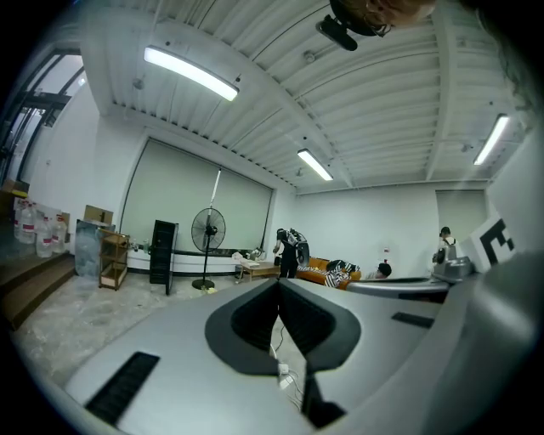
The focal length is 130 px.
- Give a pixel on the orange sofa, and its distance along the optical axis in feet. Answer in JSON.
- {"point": [317, 273], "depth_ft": 8.9}
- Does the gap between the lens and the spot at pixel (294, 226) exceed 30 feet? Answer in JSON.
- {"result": false}
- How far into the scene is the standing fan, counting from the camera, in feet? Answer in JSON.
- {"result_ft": 6.7}
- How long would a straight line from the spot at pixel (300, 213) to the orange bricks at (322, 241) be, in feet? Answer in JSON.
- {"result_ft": null}
